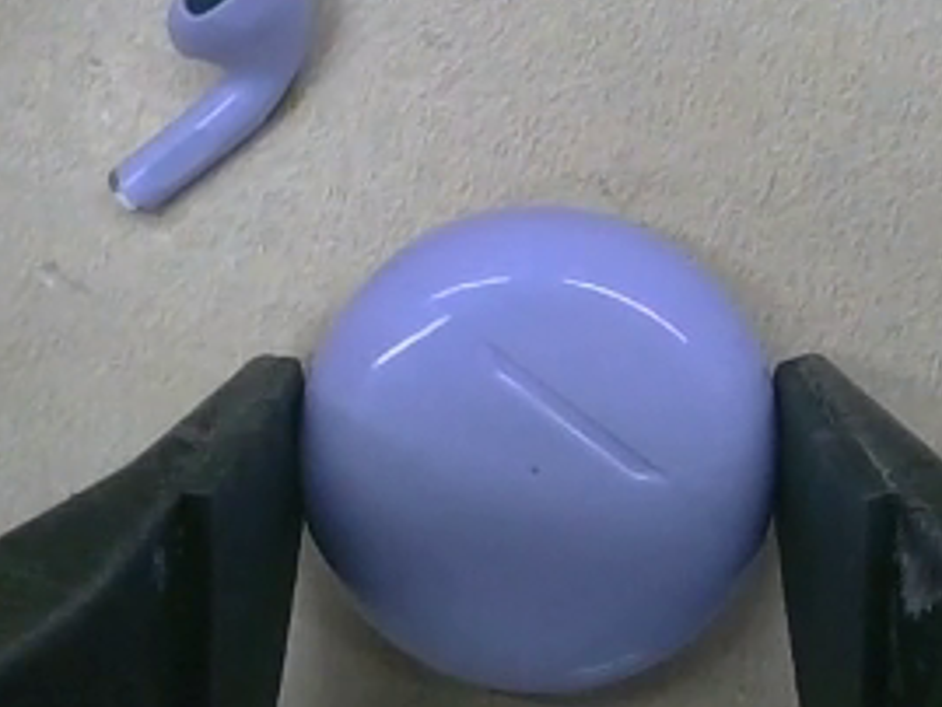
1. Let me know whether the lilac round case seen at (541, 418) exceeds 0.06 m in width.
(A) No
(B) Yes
A
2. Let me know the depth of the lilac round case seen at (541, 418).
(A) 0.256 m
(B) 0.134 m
B
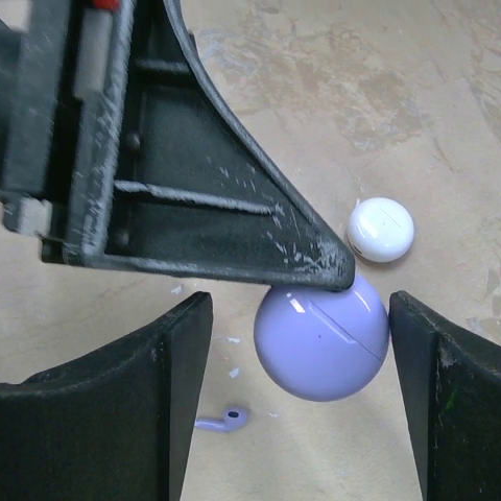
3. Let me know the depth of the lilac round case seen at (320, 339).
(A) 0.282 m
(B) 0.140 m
B
